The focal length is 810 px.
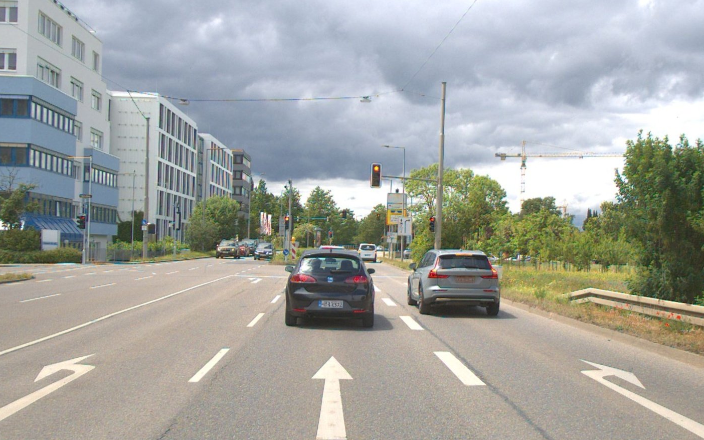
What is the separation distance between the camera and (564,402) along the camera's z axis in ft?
26.4

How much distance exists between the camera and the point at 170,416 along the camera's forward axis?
7209mm

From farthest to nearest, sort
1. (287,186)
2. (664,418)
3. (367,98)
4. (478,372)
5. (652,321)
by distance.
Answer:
(287,186) → (367,98) → (652,321) → (478,372) → (664,418)

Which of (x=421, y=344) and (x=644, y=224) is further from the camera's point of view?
(x=644, y=224)

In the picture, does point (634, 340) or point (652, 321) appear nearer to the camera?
point (634, 340)

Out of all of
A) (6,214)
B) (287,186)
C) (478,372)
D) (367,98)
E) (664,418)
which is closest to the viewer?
(664,418)

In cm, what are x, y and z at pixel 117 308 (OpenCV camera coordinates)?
(-548, 197, 1898)

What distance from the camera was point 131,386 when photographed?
8.72 meters

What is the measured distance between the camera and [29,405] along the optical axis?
7.74 meters

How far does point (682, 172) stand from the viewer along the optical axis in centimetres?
1467

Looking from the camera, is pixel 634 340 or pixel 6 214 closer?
pixel 634 340

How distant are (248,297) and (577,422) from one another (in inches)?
657

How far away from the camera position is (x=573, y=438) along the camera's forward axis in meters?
6.48

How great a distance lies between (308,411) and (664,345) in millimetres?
6887

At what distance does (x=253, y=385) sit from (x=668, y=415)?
4300mm

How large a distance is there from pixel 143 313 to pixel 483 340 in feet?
25.9

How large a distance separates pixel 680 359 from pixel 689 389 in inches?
106

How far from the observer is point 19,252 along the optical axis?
55222mm

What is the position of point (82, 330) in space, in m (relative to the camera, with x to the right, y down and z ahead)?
(-4.73, 1.86, 14.24)

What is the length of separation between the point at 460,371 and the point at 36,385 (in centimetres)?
495

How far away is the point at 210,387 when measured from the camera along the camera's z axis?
8.63 meters

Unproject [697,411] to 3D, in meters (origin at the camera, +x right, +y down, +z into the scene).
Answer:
(3.31, 1.75, 7.66)

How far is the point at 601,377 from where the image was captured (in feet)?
31.9
